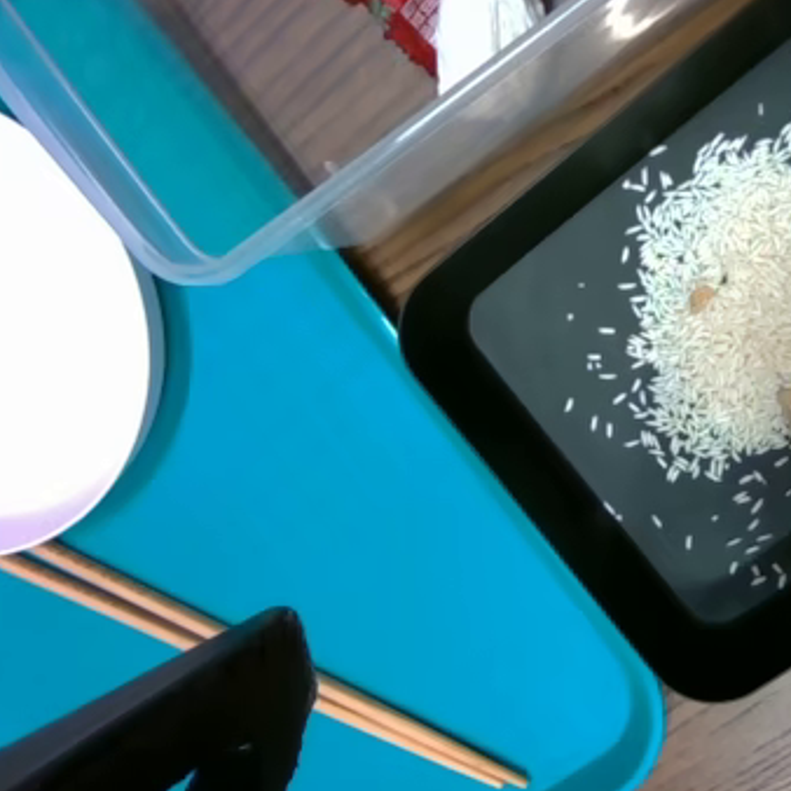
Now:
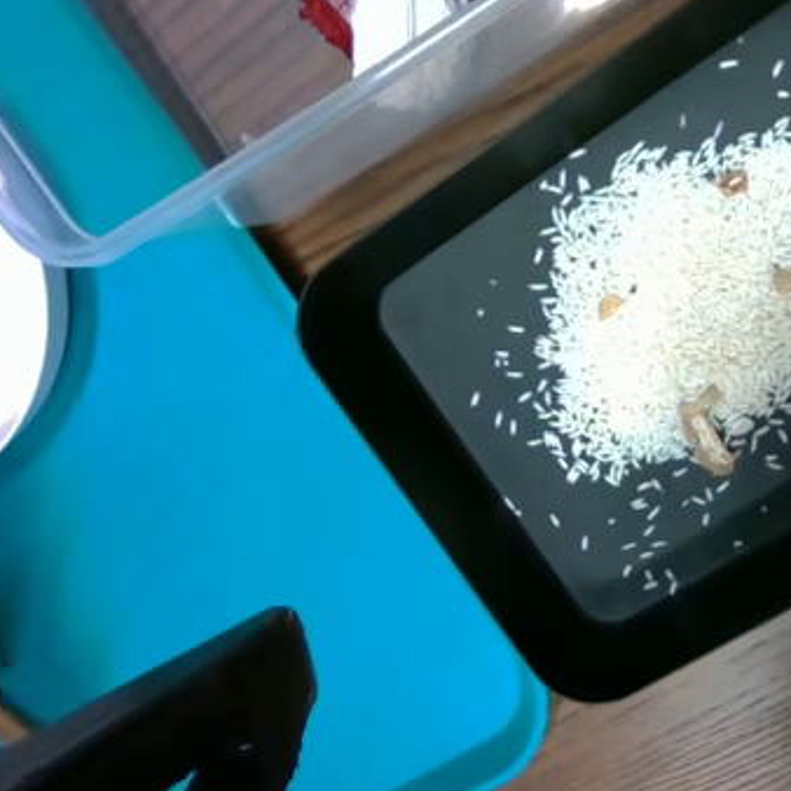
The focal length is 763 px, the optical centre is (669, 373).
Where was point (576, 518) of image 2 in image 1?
[679, 517]
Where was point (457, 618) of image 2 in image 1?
[563, 631]
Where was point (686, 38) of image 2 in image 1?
[763, 26]
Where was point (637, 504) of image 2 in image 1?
[740, 498]
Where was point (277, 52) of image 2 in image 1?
[356, 79]
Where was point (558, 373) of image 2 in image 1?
[652, 371]
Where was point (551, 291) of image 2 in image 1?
[640, 289]
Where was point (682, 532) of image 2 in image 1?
[787, 523]
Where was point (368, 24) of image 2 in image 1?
[453, 38]
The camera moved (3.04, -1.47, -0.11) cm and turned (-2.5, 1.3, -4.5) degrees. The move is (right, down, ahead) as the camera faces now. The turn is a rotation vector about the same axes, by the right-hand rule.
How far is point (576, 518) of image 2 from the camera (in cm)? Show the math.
Same point in image 1: (679, 517)
Lens distortion: small
With the camera's turn undone = (679, 517) rotated by (2.5, -1.3, 4.5) degrees = (652, 482)
Shift in x = 652 - 576 = 76 px
Pixels from centre = 652 - 669 = -17 px
Depth = (focal length × move right - pixels from centre × move ahead) / shift = (763 × 3.04 - (-17) × (-0.11)) / 76 = (2319.52 - 1.87) / 76 = 2317.65 / 76 = 30.5 cm
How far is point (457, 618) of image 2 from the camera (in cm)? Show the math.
Same point in image 1: (563, 631)
Lens distortion: small
With the camera's turn undone = (563, 631) rotated by (2.5, -1.3, 4.5) degrees = (528, 586)
Shift in x = 528 - 457 = 71 px
Pixels from centre = 528 - 669 = -141 px
Depth = (focal length × move right - pixels from centre × move ahead) / shift = (763 × 3.04 - (-141) × (-0.11)) / 71 = (2319.52 - 15.51) / 71 = 2304.01 / 71 = 32.5 cm
